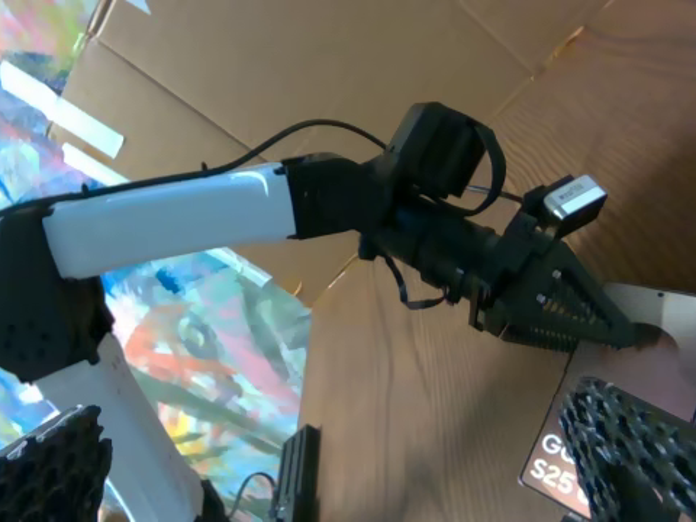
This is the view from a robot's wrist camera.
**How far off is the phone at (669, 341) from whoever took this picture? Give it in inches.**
13.0

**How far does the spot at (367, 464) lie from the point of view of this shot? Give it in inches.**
20.8

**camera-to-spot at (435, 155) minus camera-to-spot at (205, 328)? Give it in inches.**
-27.4

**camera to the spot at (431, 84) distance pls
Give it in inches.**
30.0

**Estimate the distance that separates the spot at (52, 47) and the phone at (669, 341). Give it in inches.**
36.5

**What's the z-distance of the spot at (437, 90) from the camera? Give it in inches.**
30.1

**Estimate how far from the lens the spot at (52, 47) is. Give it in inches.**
29.6

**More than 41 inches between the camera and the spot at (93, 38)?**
no

